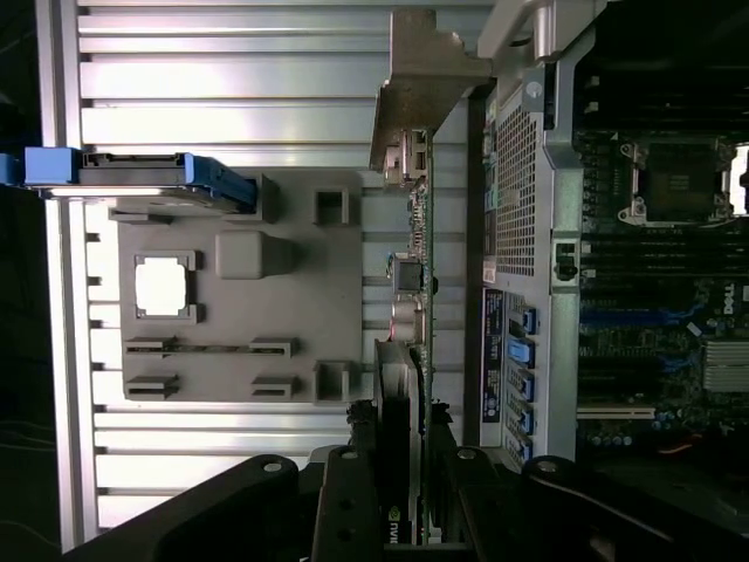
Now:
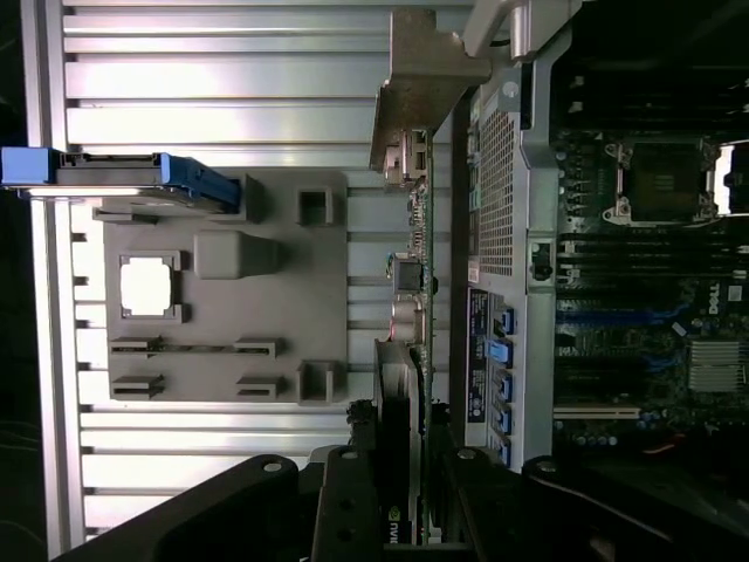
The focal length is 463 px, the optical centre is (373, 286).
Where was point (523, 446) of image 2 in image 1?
[547, 446]
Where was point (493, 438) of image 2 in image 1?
[508, 438]
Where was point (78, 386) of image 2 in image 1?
[93, 387]
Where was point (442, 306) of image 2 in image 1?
[455, 306]
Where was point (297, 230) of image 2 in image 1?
[312, 230]
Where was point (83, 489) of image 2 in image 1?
[97, 490]
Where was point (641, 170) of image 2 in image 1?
[657, 170]
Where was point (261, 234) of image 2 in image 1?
[277, 234]
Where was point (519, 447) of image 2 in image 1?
[542, 447]
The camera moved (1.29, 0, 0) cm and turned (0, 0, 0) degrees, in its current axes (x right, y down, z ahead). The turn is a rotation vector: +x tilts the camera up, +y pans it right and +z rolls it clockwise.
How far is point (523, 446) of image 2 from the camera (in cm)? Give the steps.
Match in image 1: (547, 446)
Lens distortion: small
With the camera's turn undone = (547, 446) rotated by (0, 0, 0) degrees = (547, 446)
Shift in x = 547 - 523 = 24 px
Pixels from centre = 547 - 373 = 174 px
Depth = (focal length * move right - pixels from centre * move ahead) / shift = (463 * 1.29 - 174 * 0) / 24 = (597.27 - 0) / 24 = 597.27 / 24 = 24.9 cm
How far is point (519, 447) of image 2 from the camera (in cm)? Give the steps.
Match in image 1: (542, 447)
Lens distortion: small
With the camera's turn undone = (542, 447) rotated by (0, 0, 0) degrees = (542, 447)
Shift in x = 542 - 519 = 23 px
Pixels from centre = 542 - 373 = 169 px
Depth = (focal length * move right - pixels from centre * move ahead) / shift = (463 * 1.29 - 169 * 0) / 23 = (597.27 - 0) / 23 = 597.27 / 23 = 26.0 cm
